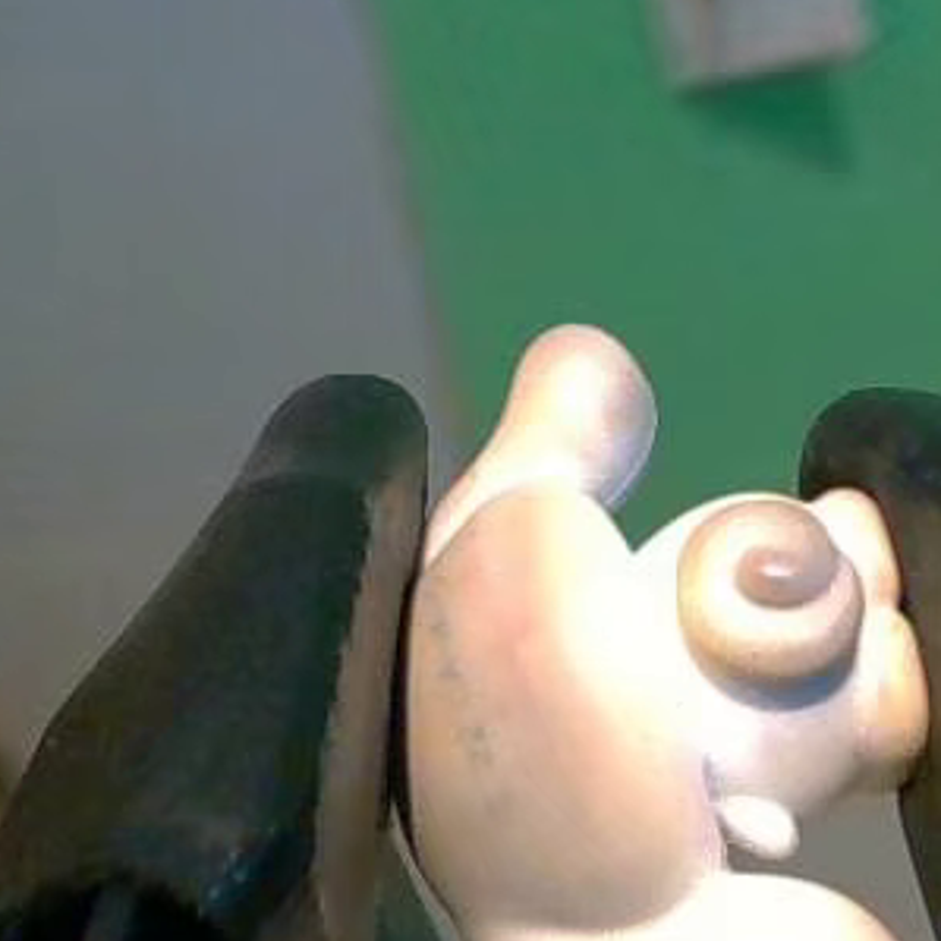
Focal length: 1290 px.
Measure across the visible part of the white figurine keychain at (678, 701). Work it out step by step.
True size ≈ 3.2 cm
Opposite edges: (407, 699), (923, 704)
Size in pixels = sqrt((923 - 407)^2 + (704 - 699)^2) = 516 px
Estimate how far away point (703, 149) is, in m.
0.34
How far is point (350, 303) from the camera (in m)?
0.41
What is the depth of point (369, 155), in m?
0.38
